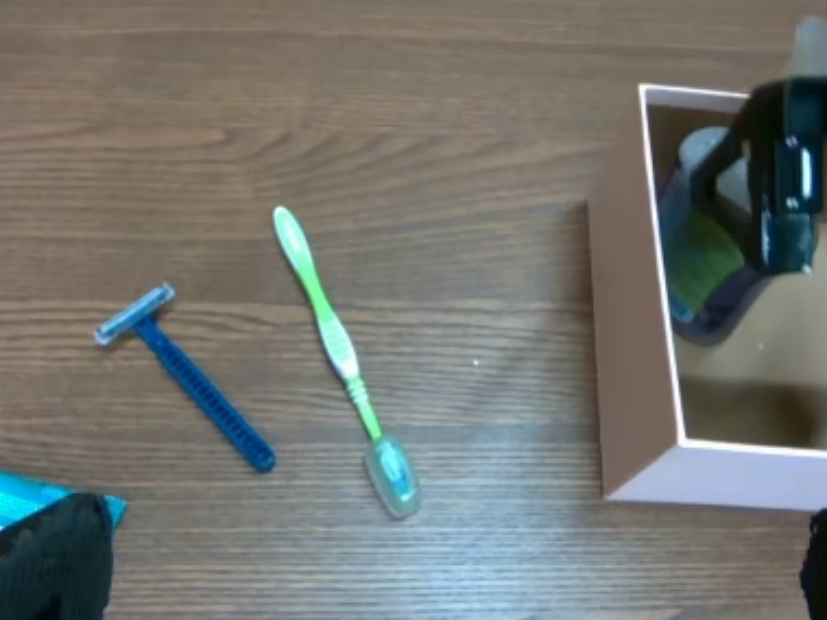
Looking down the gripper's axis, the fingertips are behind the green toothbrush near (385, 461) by 195 millimetres.
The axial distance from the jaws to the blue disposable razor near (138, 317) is 249 millimetres.
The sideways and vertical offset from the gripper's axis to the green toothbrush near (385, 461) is 37 millimetres to the left and 155 millimetres down.
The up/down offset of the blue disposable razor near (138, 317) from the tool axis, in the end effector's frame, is 107 millimetres down.
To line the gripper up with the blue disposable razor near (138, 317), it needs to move 168 millimetres to the left.
